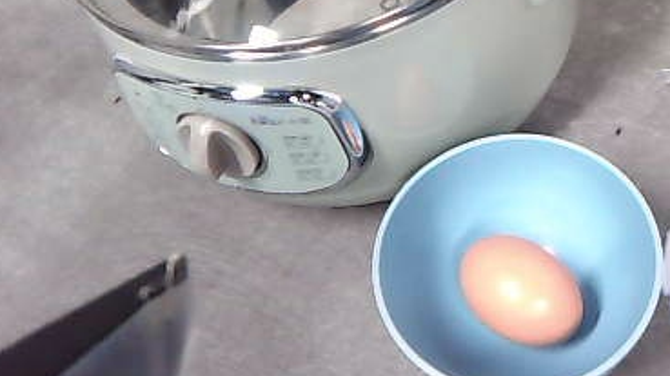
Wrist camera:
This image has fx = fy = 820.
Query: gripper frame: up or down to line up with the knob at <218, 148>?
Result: down
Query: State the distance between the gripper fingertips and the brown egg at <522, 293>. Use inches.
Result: roughly 8.8 inches
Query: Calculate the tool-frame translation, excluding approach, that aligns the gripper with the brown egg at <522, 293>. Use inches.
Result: 1.4 inches to the right, then 4.8 inches down
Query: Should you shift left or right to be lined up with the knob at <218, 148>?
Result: left
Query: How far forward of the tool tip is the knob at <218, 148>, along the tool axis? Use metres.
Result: roughly 0.208 metres
